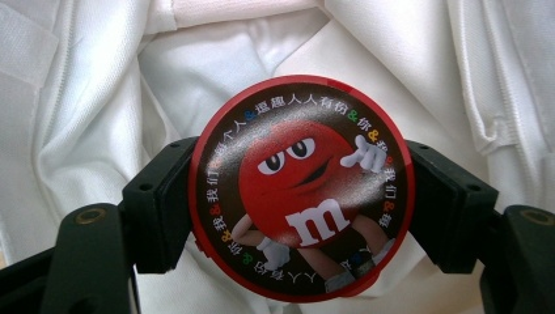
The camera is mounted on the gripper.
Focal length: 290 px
Point to the round red-rimmed tin, then give the depth in inches. (Use "absent" if it's out of view.)
Answer: (301, 190), 3 in
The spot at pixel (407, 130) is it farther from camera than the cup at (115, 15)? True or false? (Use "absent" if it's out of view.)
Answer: absent
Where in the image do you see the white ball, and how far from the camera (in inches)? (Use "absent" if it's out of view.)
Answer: absent
What's the distance from my viewpoint to the spot at pixel (265, 162) (inches)?
Answer: 3 in.
please estimate depth for the spot at pixel (246, 72)
Answer in inches.
Answer: 7 in.
